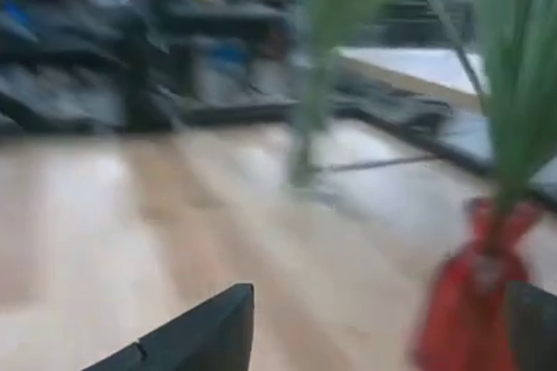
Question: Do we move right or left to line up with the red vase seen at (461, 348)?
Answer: right

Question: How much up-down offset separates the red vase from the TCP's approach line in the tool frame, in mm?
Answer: down 103 millimeters

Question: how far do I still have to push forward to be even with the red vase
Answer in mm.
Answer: approx. 124 millimeters

